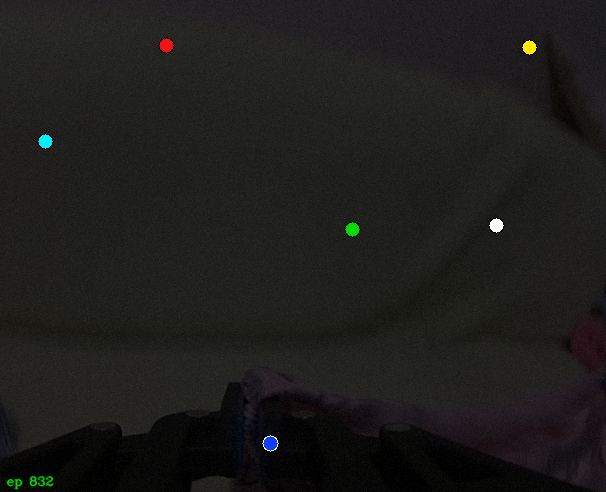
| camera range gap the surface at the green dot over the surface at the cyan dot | 7 inches |
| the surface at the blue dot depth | 4 inches |
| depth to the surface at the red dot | 19 inches |
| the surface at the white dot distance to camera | 28 inches |
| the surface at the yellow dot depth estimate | 38 inches |
